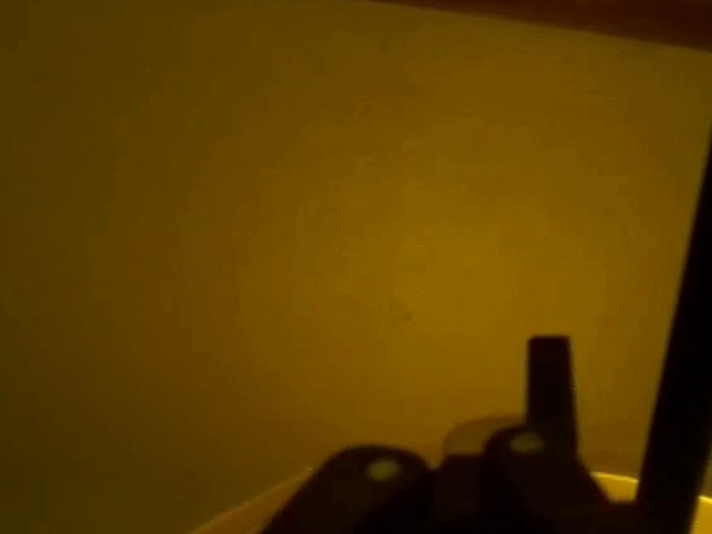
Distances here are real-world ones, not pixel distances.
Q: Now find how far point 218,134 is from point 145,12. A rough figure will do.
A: Approximately 0.2 metres.
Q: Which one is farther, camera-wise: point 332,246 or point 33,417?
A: Point 33,417.
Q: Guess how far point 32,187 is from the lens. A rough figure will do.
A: Approximately 1.8 metres.
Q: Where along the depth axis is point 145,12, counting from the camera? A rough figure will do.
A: Approximately 1.6 metres.
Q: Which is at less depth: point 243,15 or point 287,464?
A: Point 243,15.
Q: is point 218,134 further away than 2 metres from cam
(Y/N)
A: N.
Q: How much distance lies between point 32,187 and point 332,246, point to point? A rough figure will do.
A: Approximately 0.5 metres.
